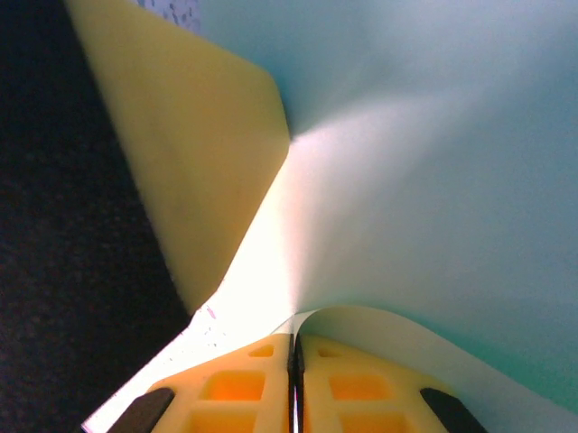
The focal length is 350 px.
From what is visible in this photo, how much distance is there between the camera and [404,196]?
0.202ft

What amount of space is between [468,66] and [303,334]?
0.066m

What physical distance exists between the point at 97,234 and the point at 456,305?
5.9 cm

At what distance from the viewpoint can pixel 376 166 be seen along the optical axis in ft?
0.205

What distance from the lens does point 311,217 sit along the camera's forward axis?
76 mm

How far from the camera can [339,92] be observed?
0.201 ft

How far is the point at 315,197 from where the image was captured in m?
0.073

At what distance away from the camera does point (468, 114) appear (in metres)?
0.051

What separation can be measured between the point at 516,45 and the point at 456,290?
3.9 cm

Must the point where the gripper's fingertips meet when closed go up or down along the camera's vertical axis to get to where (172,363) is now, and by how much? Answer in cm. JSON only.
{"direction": "down", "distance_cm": 2.6}

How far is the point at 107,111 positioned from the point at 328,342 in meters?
0.067

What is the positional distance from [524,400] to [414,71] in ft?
0.198

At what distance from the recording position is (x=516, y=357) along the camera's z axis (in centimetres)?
6.1

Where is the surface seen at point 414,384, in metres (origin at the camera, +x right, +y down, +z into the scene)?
(0.023, 0.030, 0.063)

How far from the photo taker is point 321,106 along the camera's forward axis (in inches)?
2.53

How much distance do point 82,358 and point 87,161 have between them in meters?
0.021

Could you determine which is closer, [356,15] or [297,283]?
[356,15]

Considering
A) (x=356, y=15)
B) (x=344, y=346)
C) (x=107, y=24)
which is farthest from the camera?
(x=344, y=346)

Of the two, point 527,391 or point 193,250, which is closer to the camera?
point 193,250

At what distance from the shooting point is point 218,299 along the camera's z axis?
0.109 metres

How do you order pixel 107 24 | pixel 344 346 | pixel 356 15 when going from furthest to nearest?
pixel 344 346
pixel 356 15
pixel 107 24

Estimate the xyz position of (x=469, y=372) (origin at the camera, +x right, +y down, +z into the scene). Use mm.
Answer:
(34, 29, 66)

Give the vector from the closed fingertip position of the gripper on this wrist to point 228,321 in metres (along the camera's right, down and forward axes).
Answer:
(-0.021, -0.003, 0.018)

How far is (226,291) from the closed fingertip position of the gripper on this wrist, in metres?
0.027

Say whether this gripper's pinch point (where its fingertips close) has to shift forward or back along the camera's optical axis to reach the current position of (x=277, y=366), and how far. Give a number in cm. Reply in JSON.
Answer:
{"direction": "back", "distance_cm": 2.2}

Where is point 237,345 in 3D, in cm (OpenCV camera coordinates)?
(-1.7, 4.0, 11.3)

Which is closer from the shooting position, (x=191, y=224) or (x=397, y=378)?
(x=191, y=224)
